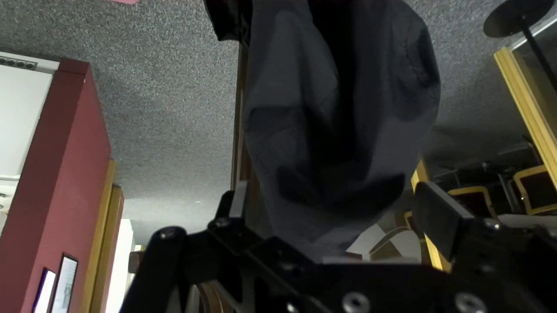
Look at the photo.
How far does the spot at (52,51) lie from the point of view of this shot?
Approximately 1961 millimeters.
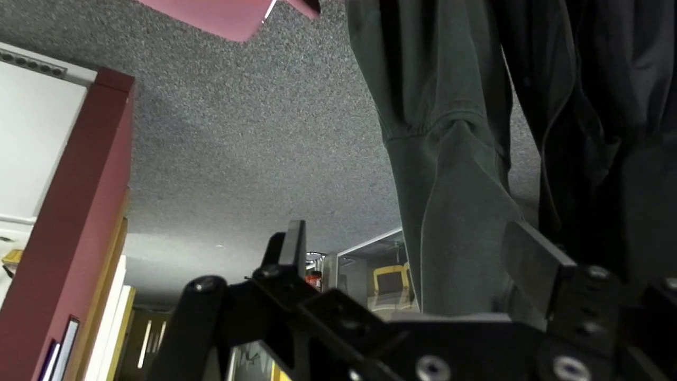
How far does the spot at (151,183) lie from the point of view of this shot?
Approximately 3162 millimeters.
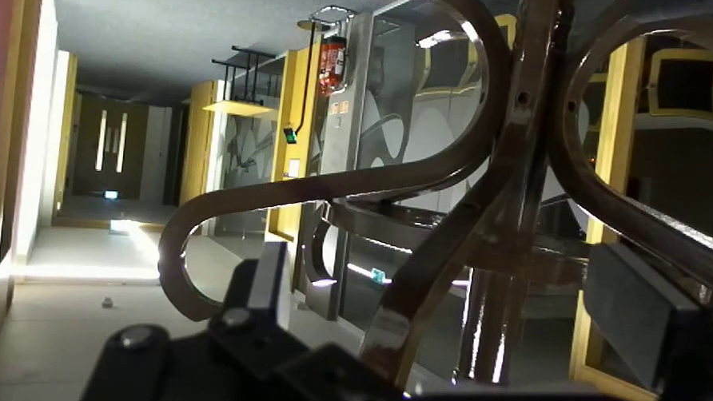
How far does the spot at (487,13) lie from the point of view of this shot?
Approximately 442 millimeters.
